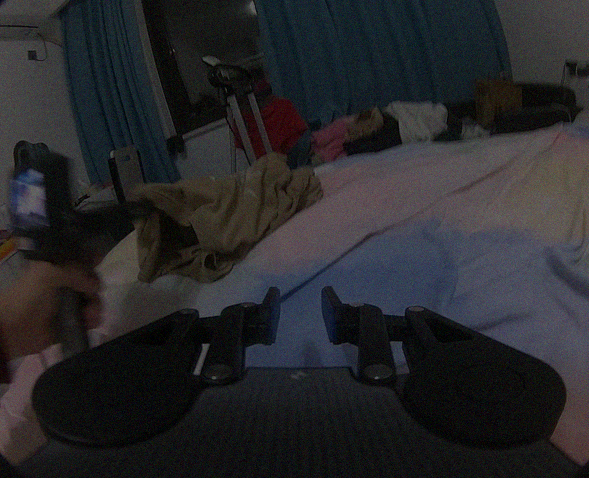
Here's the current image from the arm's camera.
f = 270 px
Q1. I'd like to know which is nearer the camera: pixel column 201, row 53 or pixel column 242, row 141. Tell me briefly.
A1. Pixel column 242, row 141, it seems.

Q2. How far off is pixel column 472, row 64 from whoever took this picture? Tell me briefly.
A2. I'd estimate 137 centimetres.

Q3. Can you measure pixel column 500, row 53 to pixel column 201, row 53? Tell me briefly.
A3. approx 221 centimetres

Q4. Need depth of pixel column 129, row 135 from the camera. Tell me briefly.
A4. It's 168 centimetres away.

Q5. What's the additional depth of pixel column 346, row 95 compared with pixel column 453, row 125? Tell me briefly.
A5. Depth difference is 48 centimetres.

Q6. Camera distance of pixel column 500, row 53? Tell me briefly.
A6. 128 centimetres from the camera.

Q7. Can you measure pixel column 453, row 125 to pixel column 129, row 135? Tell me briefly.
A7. Looks like 203 centimetres.

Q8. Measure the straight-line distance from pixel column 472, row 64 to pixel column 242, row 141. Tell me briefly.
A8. About 167 centimetres apart.

